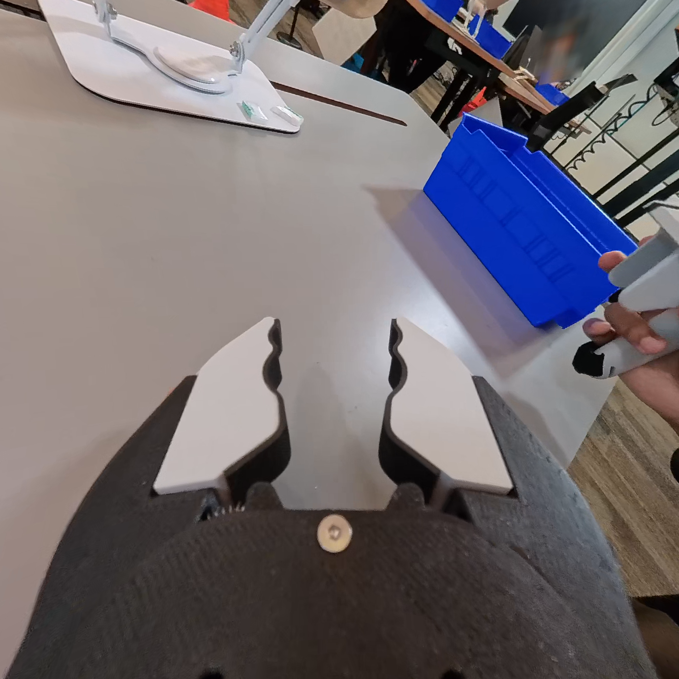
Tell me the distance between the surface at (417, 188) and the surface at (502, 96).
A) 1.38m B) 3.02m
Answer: B)
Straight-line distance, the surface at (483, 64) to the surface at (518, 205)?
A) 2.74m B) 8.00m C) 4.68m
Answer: A)
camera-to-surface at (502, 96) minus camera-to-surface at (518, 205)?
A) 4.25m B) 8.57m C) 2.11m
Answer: C)
